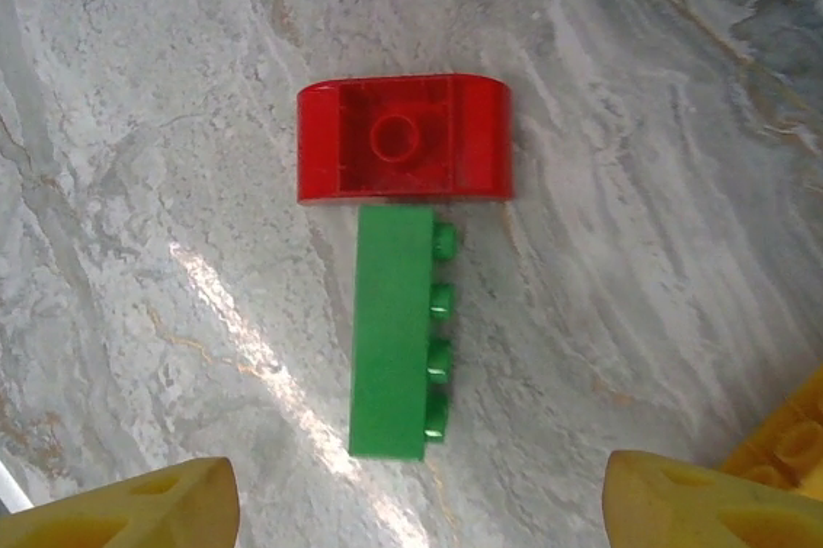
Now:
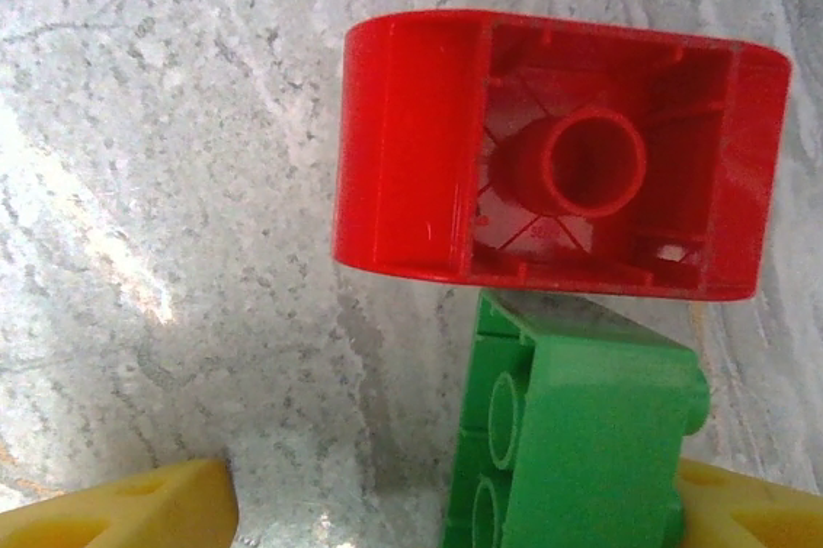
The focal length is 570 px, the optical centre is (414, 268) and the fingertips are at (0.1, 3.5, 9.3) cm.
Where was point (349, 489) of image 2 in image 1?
[322, 335]
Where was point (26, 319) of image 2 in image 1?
[168, 252]
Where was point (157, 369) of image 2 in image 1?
[226, 275]
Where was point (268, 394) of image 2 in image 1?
[278, 283]
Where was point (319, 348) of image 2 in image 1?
[301, 257]
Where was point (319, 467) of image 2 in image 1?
[305, 322]
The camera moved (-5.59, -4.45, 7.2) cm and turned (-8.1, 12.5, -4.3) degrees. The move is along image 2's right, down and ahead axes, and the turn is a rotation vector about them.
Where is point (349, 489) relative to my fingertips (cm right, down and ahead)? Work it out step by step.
Same point in image 1: (322, 335)
Lens distortion: small
Corrected for the turn = (322, 335) rotated by (8.1, -12.5, 4.3) degrees = (186, 243)
Parallax in y = 243 - 489 = -246 px
Pixels from centre = 243 - 268 = -25 px
Depth = (focal length · move down - pixels from centre · move ahead) / parallax = (570 · (-4.45) - (-25) · 7.2) / (-246) = (-2536.5 - (-180)) / (-246) = -2356.5 / (-246) = 9.6 cm
Right of the camera = (x - centre x) · depth / focal length = (349 - 414) · 9.6 / 570 = -1.1 cm
Down from the camera = (y - centre y) · depth / focal length = (489 - 268) · 9.6 / 570 = 3.7 cm
Offset = (right, down, depth) - fingertips = (-1.1, 3.7, 9.6) - (0.1, 3.5, 9.3) = (-1.2, 0.2, 0.3) cm
Between the fingers? yes
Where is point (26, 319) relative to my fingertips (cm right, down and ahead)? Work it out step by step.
Same point in image 1: (168, 252)
Lens distortion: small
Corrected for the turn = (168, 252) rotated by (8.1, -12.5, 4.3) degrees = (1, 136)
Parallax in y = 136 - 319 = -183 px
Pixels from centre = 136 - 268 = -132 px
Depth = (focal length · move down - pixels from centre · move ahead) / parallax = (570 · (-4.45) - (-132) · 7.2) / (-183) = (-2536.5 - (-950.4)) / (-183) = -1586.1 / (-183) = 8.7 cm
Right of the camera = (x - centre x) · depth / focal length = (26 - 414) · 8.7 / 570 = -5.9 cm
Down from the camera = (y - centre y) · depth / focal length = (319 - 268) · 8.7 / 570 = 0.8 cm
Offset = (right, down, depth) - fingertips = (-5.9, 0.8, 8.7) - (0.1, 3.5, 9.3) = (-6.0, -2.7, -0.6) cm
Between the fingers? no
